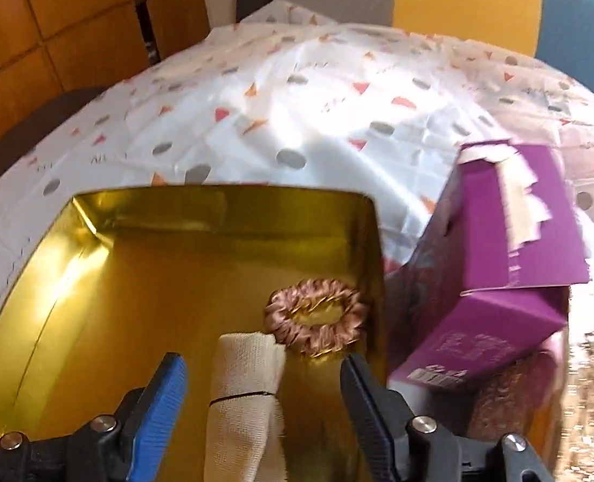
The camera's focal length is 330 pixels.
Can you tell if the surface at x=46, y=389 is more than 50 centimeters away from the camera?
nope
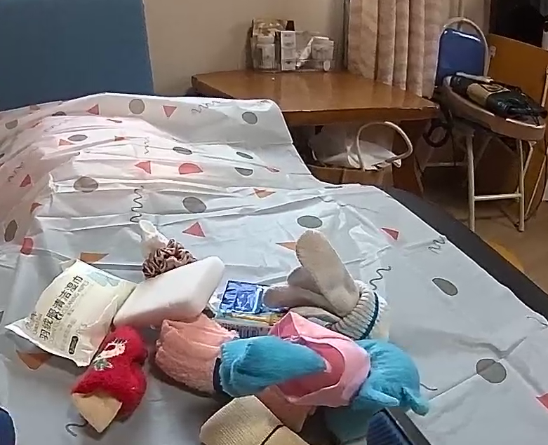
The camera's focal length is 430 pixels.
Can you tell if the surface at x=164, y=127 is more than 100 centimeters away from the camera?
nope
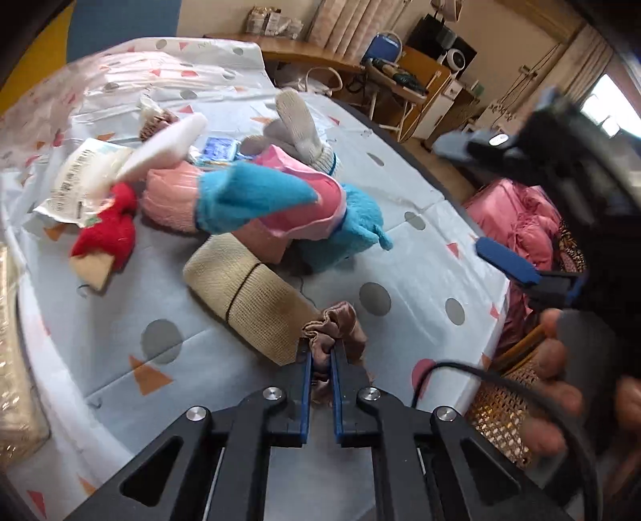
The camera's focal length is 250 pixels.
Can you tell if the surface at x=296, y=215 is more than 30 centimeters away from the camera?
nope
